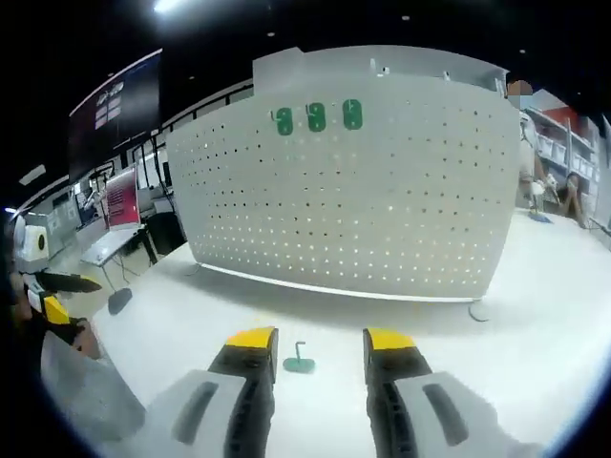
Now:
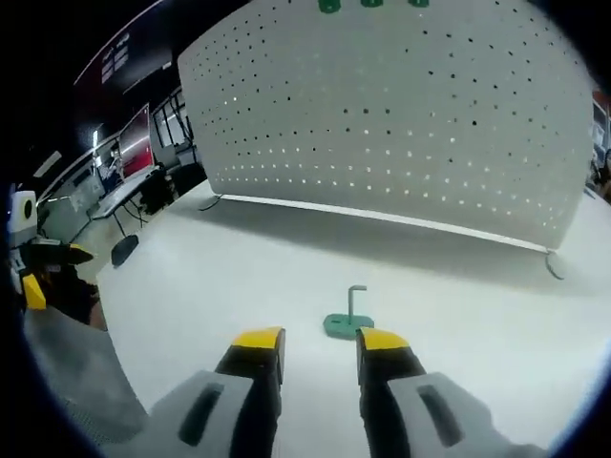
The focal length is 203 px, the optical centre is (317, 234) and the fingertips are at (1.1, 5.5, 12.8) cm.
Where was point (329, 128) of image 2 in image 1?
[296, 216]
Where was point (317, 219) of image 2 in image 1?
[283, 290]
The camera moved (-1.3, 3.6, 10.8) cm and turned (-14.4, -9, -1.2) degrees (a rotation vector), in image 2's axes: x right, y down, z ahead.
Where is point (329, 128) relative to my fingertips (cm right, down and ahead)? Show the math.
In image 1: (296, 216)
Lens distortion: too large to triangulate
Depth by eye ≈ 23.3 cm
Right of the camera ≈ 1.5 cm
Down from the camera ≈ -13.6 cm
From the fingertips = (right, down, depth) - fingertips = (1.5, -13.6, 23.3) - (1.1, 5.5, 12.8) = (0.4, -19.1, 10.5) cm
Between the fingers? no
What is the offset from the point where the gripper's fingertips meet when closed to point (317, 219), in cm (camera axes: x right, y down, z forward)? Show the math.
In image 1: (283, 290)
Lens distortion: too large to triangulate
Depth by eye ≈ 30.6 cm
Right of the camera = (x - centre x) · depth / focal length = (317 - 317) · 30.6 / 203 = 0.0 cm
Down from the camera = (y - centre y) · depth / focal length = (219 - 234) · 30.6 / 203 = -2.3 cm
From the fingertips = (right, down, depth) - fingertips = (0.0, -2.3, 30.6) - (1.1, 5.5, 12.8) = (-1.1, -7.8, 17.8) cm
Between the fingers? no
